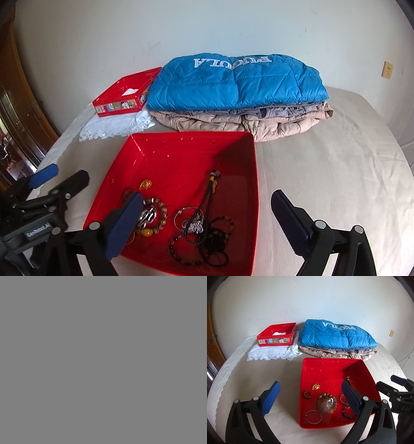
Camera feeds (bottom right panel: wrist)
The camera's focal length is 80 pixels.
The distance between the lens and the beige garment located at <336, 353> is 15.3 inches.
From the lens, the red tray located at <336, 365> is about 12.4 inches away.
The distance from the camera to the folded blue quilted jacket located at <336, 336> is 14.6 inches.
